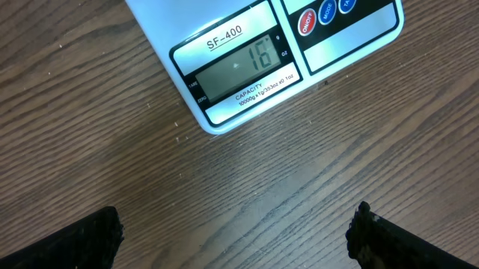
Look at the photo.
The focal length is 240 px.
How far off is the display from the fingertips in each gripper direction (inches)?
Right: 0.4 inches / up: 1.9 inches / forward: 3.3 inches
